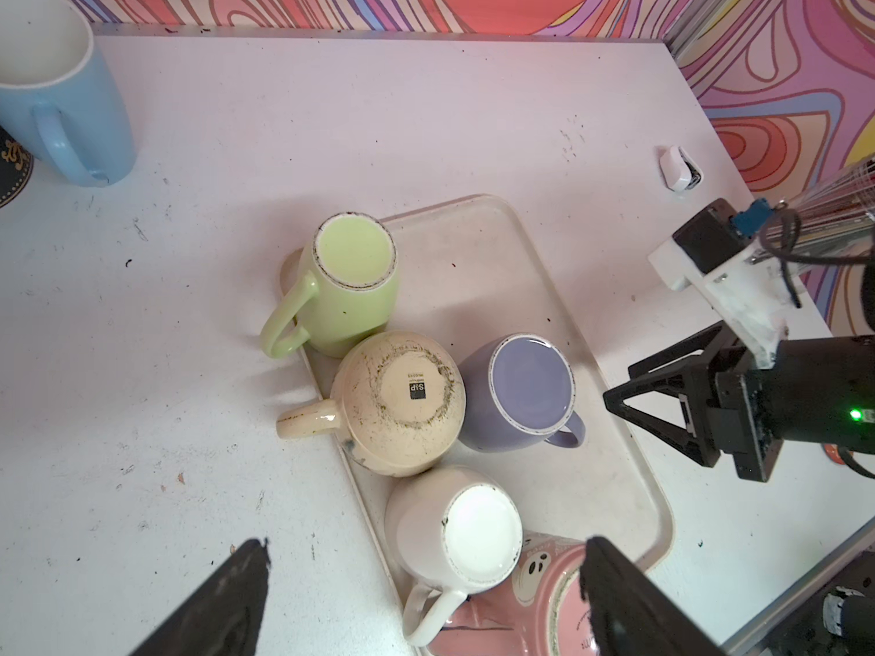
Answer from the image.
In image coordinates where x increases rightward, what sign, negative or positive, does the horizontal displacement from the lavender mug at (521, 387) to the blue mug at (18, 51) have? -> Negative
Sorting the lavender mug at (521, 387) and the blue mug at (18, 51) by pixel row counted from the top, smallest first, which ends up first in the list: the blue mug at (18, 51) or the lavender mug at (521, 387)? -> The blue mug
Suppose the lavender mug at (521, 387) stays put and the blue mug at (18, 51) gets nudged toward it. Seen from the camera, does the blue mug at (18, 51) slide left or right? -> Right
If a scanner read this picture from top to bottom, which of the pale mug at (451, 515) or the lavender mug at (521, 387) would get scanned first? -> The lavender mug
